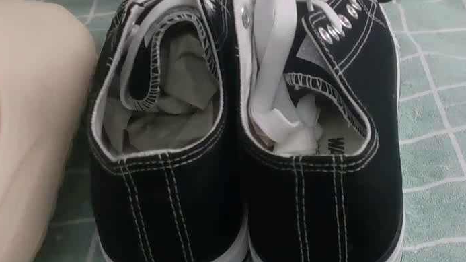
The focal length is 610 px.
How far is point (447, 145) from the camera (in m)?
0.339
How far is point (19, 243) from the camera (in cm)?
27.2
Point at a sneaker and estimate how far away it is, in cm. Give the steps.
Location: (344, 64)
Opposite edges: (240, 142), (397, 134)
Size in pixels = √((397 - 240)² + (142 - 134)²) = 157 px
Physical size ≈ 5.5 cm
Depth = focal length · physical size / size in pixels = 610 · 5.5 / 157 = 21.4 cm
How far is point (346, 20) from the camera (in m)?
0.223
